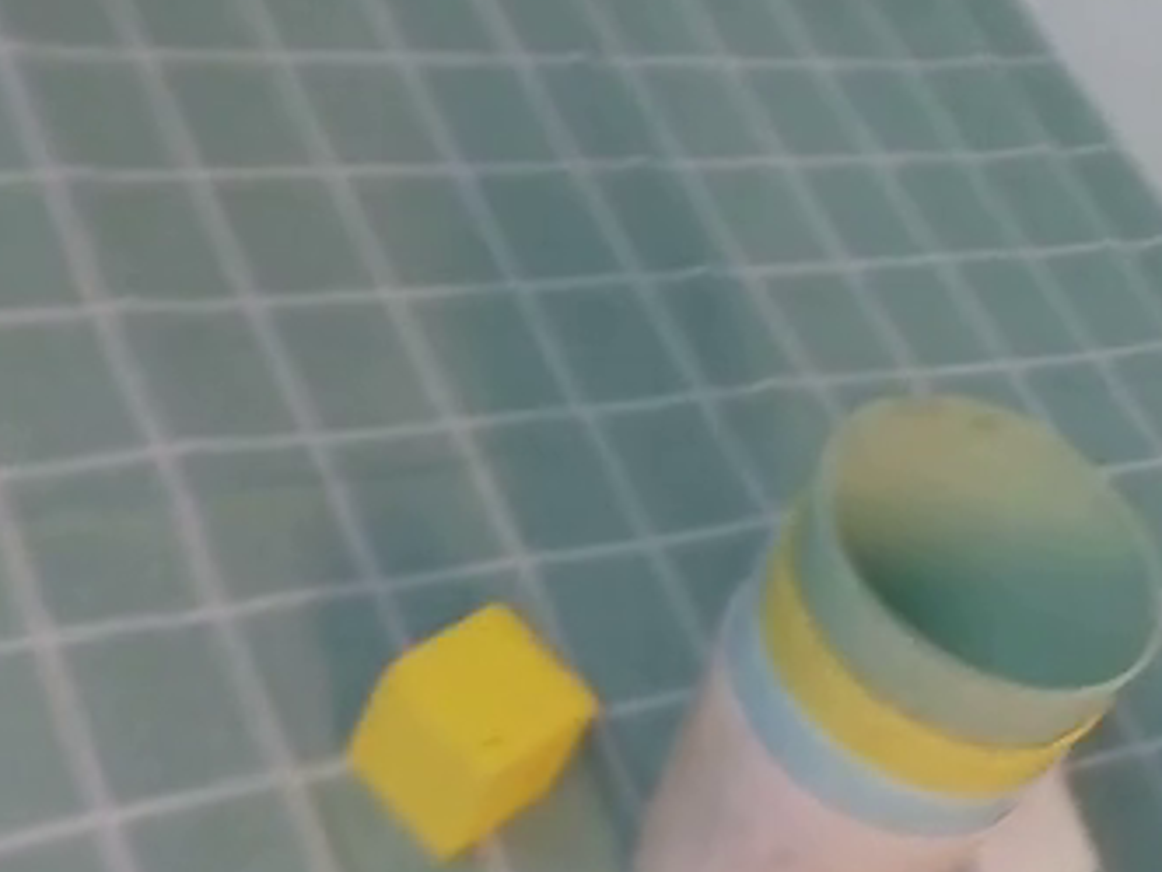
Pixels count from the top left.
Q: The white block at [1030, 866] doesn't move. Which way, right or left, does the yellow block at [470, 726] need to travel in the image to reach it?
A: Right
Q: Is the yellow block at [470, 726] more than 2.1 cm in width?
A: Yes
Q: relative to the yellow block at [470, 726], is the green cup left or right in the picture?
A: Right
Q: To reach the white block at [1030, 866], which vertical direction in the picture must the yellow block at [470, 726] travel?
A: Down
